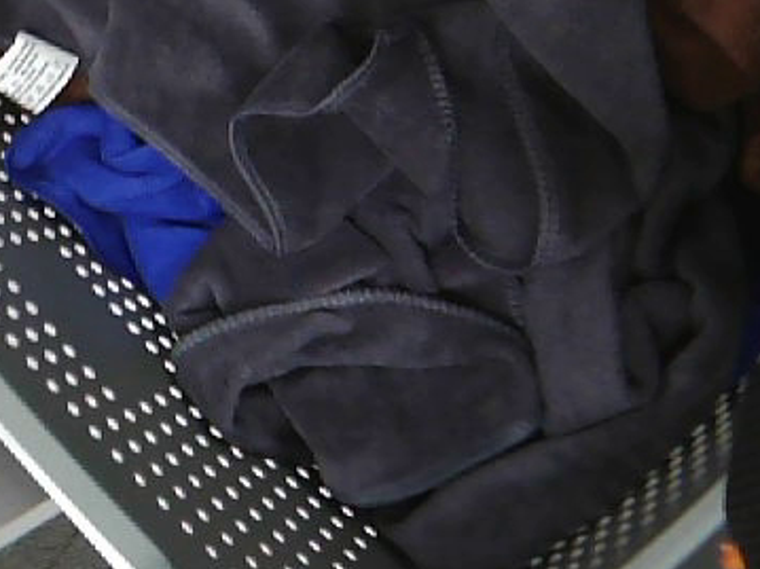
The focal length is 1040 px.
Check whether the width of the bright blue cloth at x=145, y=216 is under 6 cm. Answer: yes
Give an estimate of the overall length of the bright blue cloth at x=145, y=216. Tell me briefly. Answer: The estimate for the length of the bright blue cloth at x=145, y=216 is 9 cm.
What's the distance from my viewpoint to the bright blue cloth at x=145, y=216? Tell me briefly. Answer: Along the camera's viewing axis, the bright blue cloth at x=145, y=216 is 41 cm out.
